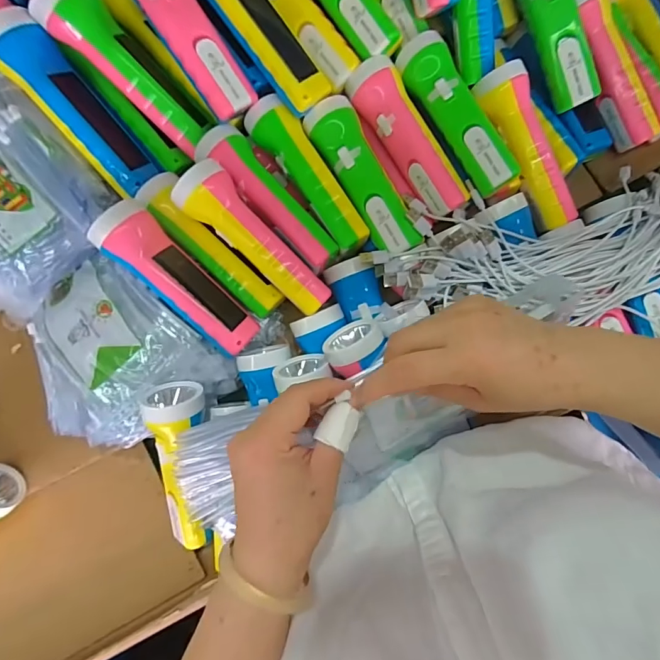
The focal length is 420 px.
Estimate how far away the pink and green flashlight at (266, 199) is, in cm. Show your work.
Endpoints: (204, 133), (336, 256)
Actual size: about 17.4 cm
Size in the image = sqrt((336 - 204)^2 + (256 - 133)^2) = 180 px
Distance from the camera = focal length * actual size / size in the image = 420 * 17.4 / 180 = 40.6 cm
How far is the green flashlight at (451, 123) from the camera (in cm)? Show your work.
Endpoints: (409, 40), (501, 193)
Actual size: about 17.5 cm
Size in the image = sqrt((501 - 409)^2 + (193 - 40)^2) = 179 px
Distance from the camera = focal length * actual size / size in the image = 420 * 17.5 / 179 = 41.1 cm
